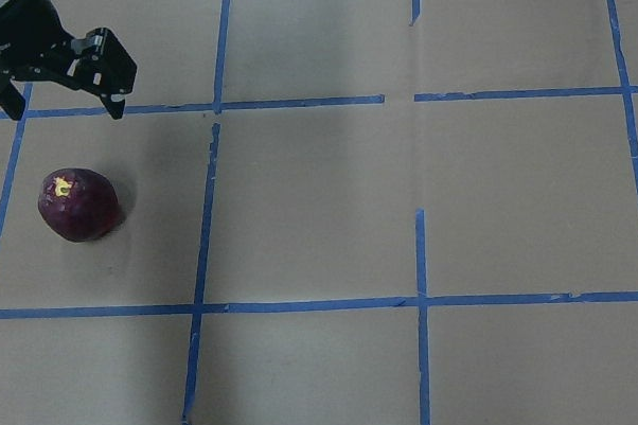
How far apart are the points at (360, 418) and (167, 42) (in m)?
0.510
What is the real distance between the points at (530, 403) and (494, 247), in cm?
16.0
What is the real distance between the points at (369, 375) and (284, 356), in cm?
9.1
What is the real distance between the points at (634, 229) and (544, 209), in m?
0.098
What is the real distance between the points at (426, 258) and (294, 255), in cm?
14.6
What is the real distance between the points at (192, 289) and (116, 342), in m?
0.092
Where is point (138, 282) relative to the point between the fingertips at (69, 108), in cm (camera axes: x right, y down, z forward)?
1.6, 18.9, 13.1
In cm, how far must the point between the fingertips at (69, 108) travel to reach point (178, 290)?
24.4
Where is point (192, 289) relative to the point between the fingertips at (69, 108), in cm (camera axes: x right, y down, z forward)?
7.6, 19.7, 12.8
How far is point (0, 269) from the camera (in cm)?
82.9
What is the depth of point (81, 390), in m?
0.767
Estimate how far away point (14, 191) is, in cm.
86.5
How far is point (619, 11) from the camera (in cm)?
91.6
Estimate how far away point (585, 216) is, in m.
0.813
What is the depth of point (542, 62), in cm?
89.7
